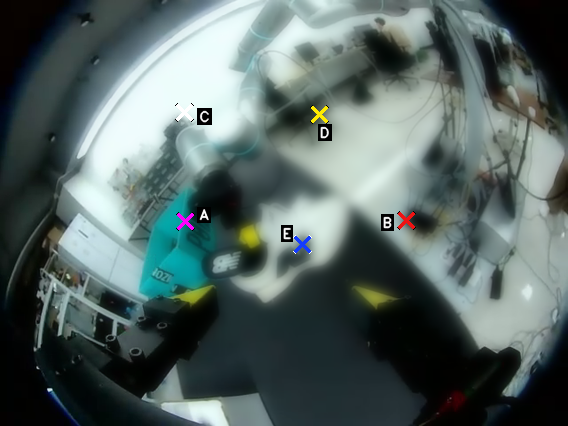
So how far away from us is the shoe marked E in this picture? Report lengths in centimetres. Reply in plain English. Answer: Somewhere near 35.3 cm.
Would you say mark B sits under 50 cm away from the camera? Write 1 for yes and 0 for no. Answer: 0
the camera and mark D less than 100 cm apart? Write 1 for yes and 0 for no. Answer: 0
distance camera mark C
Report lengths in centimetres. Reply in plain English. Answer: Estimated at 238.3 cm.
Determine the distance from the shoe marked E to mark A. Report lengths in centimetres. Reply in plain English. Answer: It's about 40.2 cm.
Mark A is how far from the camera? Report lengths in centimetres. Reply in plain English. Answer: Its depth is about 54.2 cm.
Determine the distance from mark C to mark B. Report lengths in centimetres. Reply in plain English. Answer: Close to 326.1 cm.
